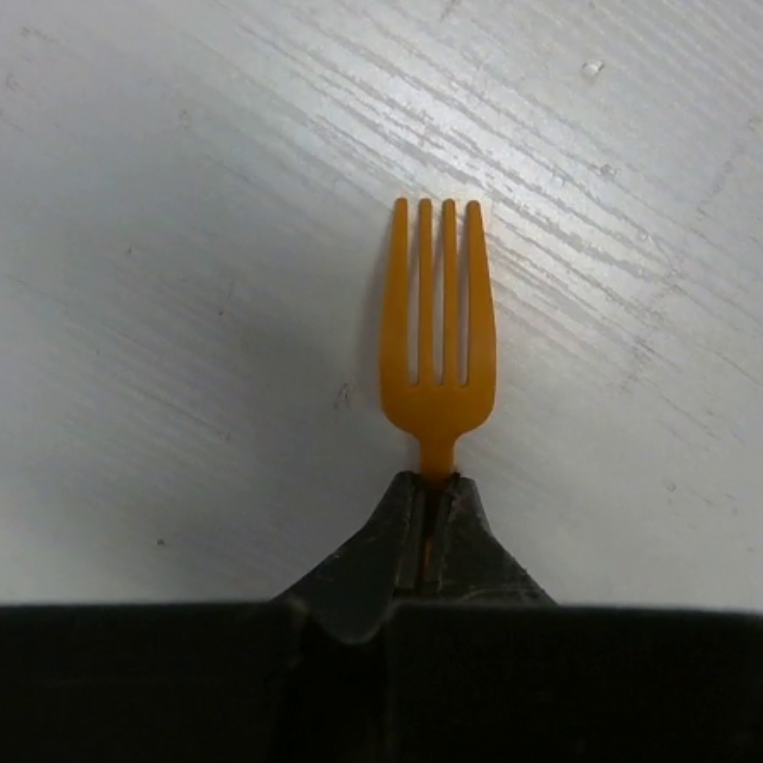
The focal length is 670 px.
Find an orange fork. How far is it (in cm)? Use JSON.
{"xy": [435, 409], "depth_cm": 13.5}
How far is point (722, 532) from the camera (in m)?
0.17
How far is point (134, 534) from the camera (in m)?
0.14
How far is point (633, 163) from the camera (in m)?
0.14
